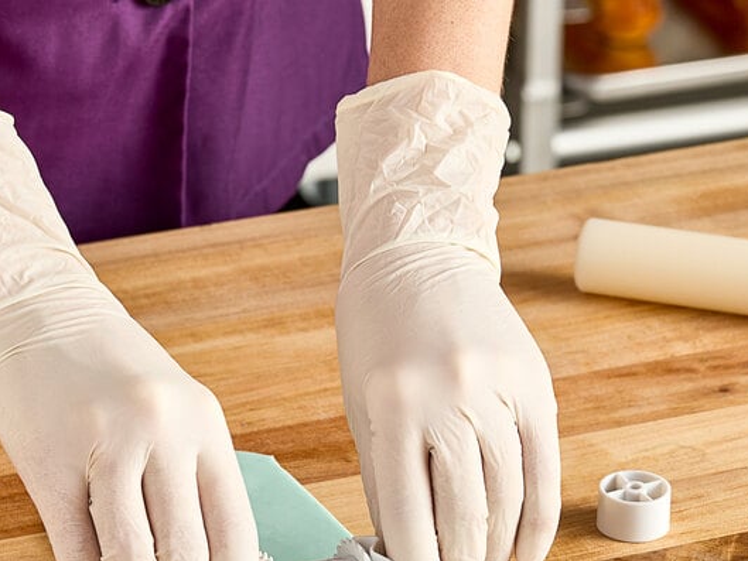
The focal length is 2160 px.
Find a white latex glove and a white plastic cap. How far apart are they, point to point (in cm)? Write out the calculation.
White latex glove: at (439, 348), depth ≈ 83.9 cm
White plastic cap: at (634, 506), depth ≈ 89.0 cm
Difference across the image ≈ 10.4 cm
Depth difference = 89.0 - 83.9 = 5.1 cm
Straight-line distance = √(difference across the image² + depth difference²) = √(10.4² + 5.1²) = 11.6 cm
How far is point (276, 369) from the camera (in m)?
1.035
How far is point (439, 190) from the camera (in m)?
0.915
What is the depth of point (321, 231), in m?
1.163
